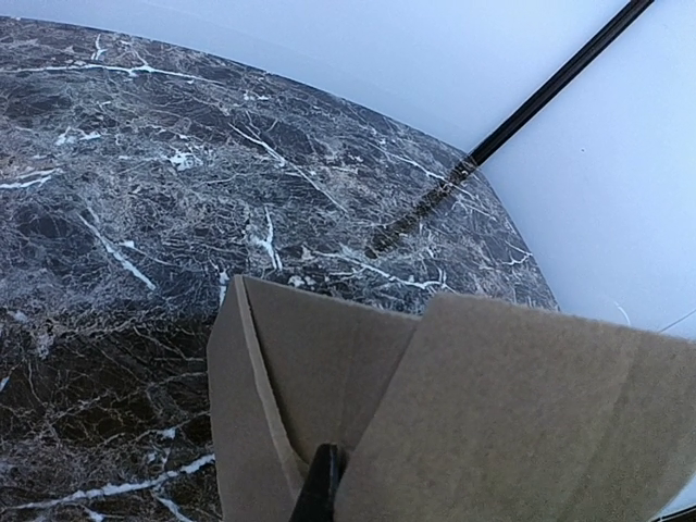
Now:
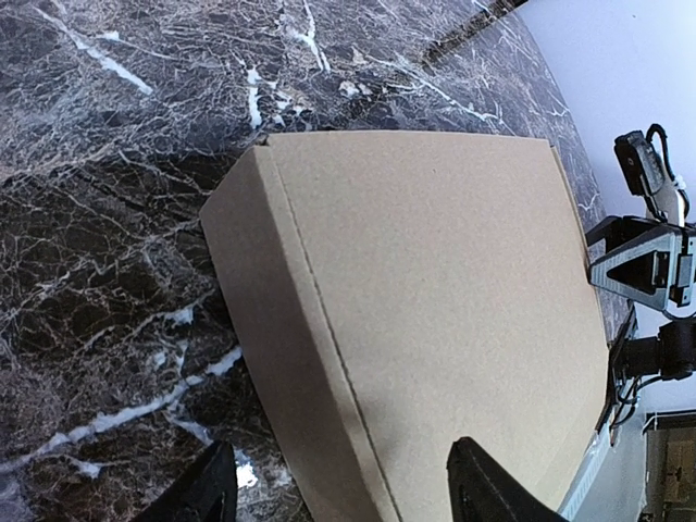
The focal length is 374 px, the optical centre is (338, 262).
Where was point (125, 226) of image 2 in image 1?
[136, 374]
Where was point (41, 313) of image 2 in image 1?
[79, 418]
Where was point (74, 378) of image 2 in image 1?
[95, 460]
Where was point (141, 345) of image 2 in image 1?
[140, 447]
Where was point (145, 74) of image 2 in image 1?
[150, 275]
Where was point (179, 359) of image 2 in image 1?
[164, 459]
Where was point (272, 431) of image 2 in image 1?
[223, 515]
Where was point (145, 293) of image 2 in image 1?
[145, 416]
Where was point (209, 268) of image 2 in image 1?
[187, 406]
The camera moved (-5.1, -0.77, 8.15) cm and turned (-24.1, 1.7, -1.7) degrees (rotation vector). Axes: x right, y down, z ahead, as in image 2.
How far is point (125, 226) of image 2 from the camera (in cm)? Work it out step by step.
Match in image 1: (136, 374)
Lens distortion: too large to triangulate
Depth ≈ 12.8 cm
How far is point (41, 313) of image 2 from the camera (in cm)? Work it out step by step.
Match in image 1: (79, 418)
Lens distortion: too large to triangulate
Depth ≈ 10.3 cm
